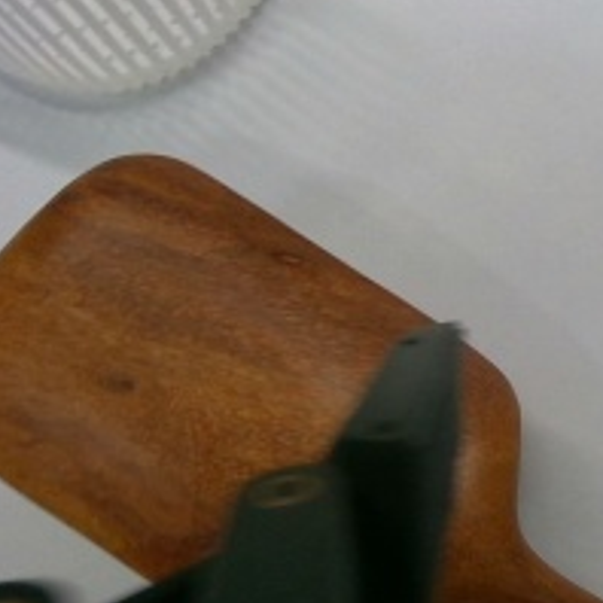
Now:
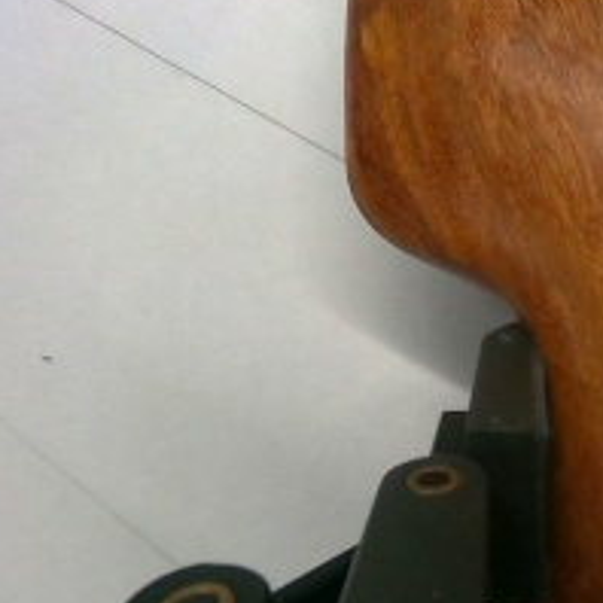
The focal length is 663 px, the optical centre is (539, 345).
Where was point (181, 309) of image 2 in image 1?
hidden
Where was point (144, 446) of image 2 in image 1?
out of view
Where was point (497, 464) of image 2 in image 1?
on the gripper
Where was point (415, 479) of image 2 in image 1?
on the gripper
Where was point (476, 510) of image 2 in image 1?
on the gripper
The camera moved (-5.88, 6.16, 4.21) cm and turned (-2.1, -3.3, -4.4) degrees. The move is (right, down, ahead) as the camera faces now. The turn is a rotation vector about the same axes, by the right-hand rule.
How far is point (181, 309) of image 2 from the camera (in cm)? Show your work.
Match in image 1: hidden, so can't triangulate
Estimated depth: about 15.0 cm
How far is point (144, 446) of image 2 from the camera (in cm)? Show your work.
Match in image 1: out of view, so can't triangulate
Estimated depth: about 14.4 cm
